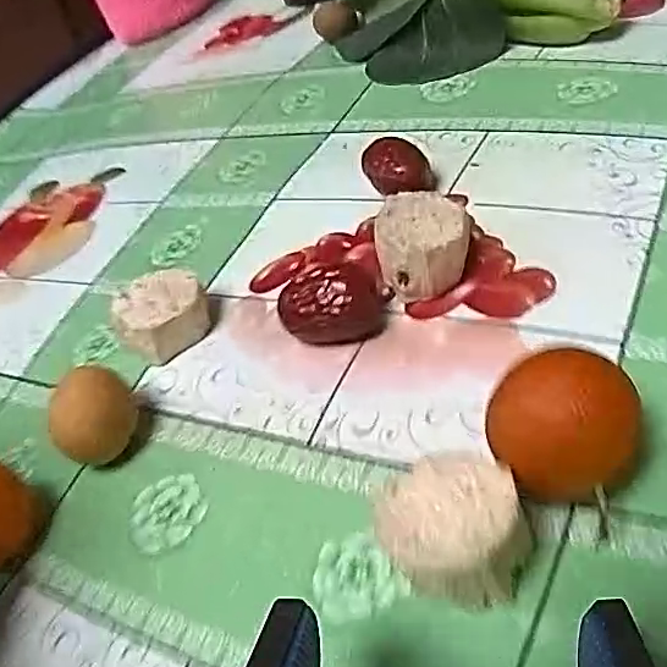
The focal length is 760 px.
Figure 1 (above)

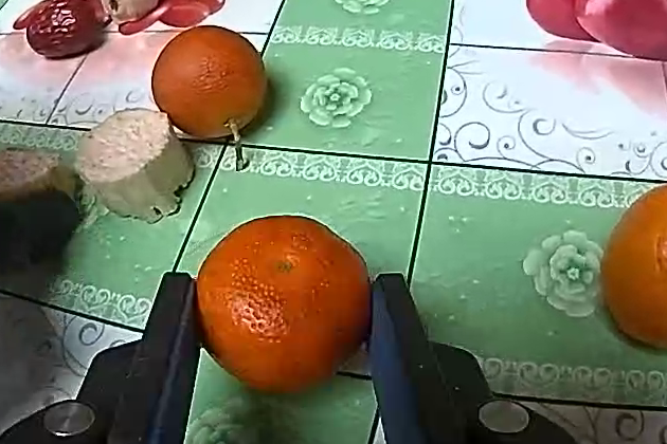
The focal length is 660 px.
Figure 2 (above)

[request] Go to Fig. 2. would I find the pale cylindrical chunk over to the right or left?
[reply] Left
